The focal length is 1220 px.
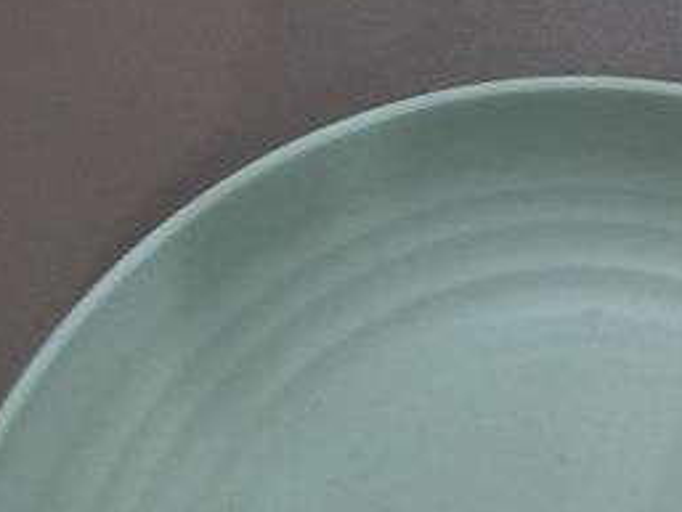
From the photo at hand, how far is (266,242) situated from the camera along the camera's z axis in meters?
0.227

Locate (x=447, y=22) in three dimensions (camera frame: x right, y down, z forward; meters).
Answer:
(0.022, -0.048, 0.249)

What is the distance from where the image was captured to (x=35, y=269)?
0.834 ft

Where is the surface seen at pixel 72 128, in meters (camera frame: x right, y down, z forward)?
(-0.053, -0.026, 0.256)

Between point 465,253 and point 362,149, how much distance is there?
0.093 ft

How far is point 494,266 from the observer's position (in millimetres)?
231

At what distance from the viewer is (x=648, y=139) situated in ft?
0.721

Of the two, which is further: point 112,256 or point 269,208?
point 112,256

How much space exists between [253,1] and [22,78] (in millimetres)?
49

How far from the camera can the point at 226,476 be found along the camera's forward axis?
0.232 m

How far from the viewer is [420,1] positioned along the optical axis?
0.821ft

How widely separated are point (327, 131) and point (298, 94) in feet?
0.107

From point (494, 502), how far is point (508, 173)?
0.062m

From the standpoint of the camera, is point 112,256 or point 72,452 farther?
point 112,256

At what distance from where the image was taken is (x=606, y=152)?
22.3 cm

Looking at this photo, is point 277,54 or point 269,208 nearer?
point 269,208

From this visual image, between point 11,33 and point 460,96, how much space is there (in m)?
0.098

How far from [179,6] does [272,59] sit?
0.022m

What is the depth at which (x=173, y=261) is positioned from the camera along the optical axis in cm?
22.2

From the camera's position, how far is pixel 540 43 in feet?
0.806

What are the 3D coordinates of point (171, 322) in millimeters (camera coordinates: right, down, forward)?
(-30, 12, 226)
